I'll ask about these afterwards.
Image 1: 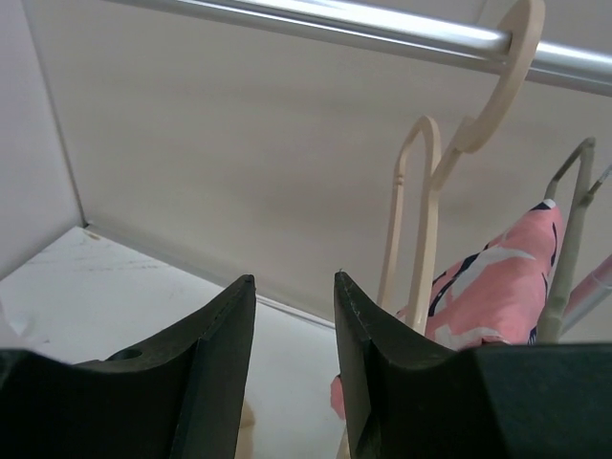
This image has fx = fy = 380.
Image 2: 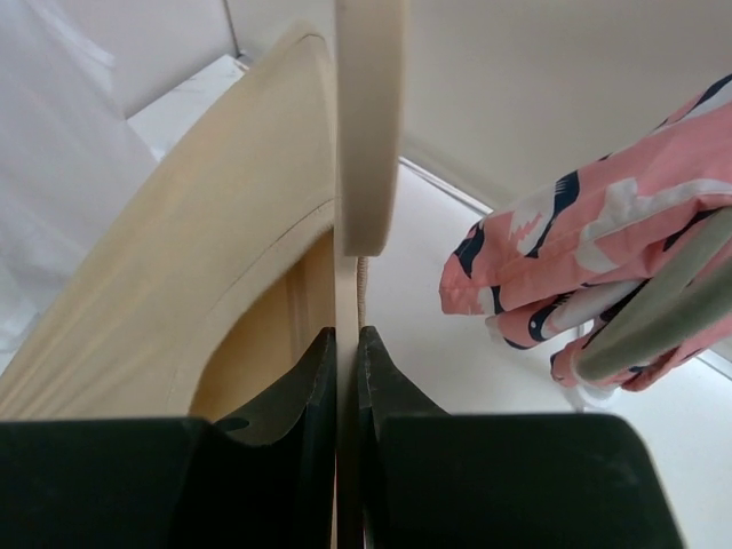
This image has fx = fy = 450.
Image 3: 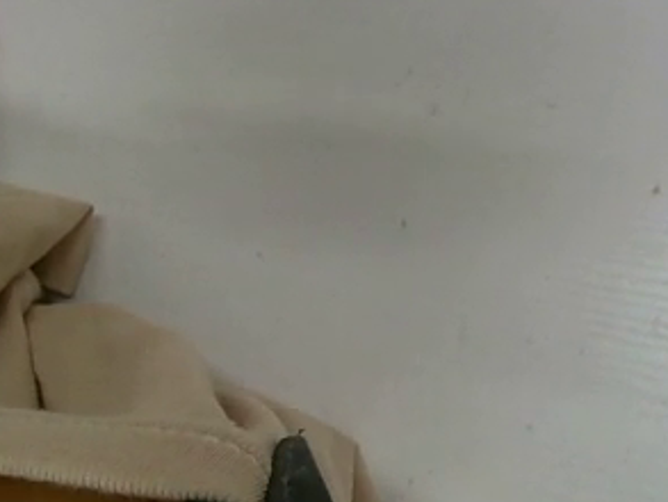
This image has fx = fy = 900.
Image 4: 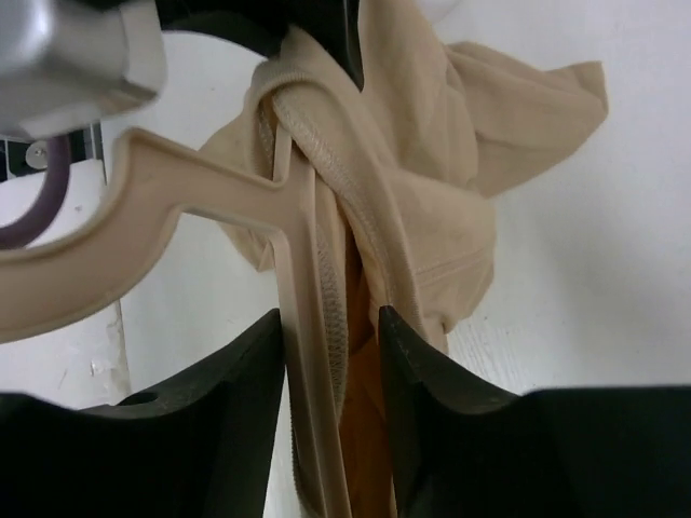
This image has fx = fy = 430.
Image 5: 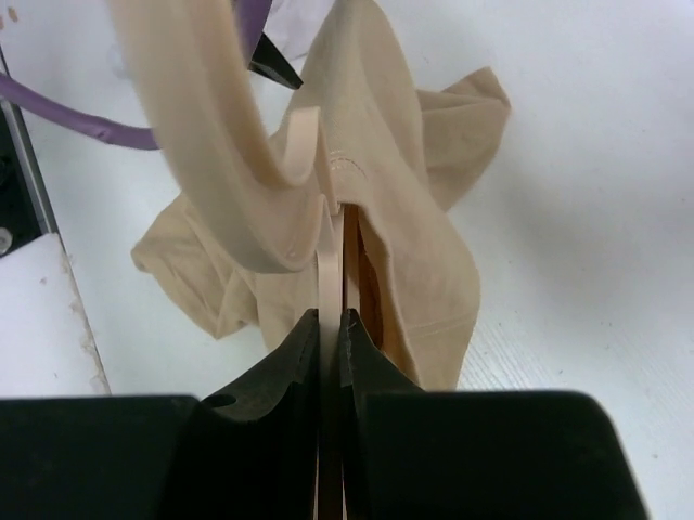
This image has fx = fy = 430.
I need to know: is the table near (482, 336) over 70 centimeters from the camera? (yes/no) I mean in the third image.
no

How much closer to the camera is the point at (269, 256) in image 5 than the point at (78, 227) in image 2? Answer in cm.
34.3

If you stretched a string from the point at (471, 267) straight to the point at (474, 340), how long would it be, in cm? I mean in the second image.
32.6

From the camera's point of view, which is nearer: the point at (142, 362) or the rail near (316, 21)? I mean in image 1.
point at (142, 362)

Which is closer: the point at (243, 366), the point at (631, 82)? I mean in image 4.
point at (243, 366)

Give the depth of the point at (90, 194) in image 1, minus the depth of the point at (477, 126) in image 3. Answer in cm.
47.7

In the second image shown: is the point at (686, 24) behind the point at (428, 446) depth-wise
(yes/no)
yes

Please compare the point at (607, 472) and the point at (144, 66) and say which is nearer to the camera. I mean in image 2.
point at (607, 472)

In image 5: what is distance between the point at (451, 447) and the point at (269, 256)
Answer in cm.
5.0

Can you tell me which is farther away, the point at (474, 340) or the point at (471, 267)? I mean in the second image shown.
point at (474, 340)

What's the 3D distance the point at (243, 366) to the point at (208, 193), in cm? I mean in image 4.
4.4

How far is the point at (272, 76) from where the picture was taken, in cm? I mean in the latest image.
24.2

